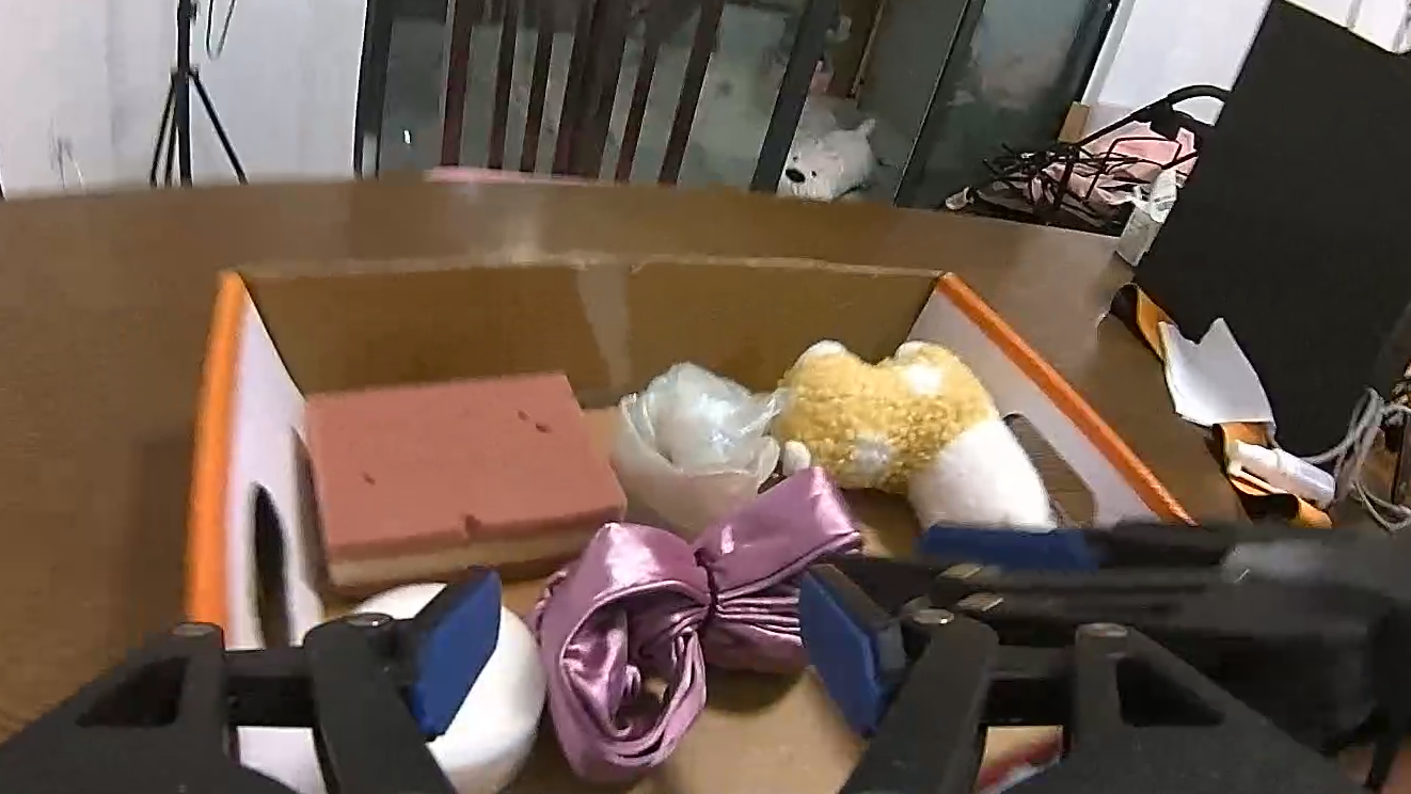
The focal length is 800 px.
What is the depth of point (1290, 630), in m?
0.10
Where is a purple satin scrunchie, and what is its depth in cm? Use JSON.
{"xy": [688, 615], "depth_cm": 22.0}
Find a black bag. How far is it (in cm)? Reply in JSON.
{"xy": [1308, 209], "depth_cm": 47.0}
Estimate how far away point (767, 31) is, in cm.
204.6
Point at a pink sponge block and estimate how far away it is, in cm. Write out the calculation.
Position in the image: (454, 465)
Endpoints: (313, 496), (609, 457)
Apparent size = sqrt((609 - 313)**2 + (496 - 457)**2) = 299 px
True size ~ 10.2 cm
Distance from the camera = focal length * true size / apparent size = 800 * 10.2 / 299 = 27.3 cm
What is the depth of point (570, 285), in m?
0.32
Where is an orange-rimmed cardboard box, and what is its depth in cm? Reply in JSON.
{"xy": [213, 423], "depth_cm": 19.7}
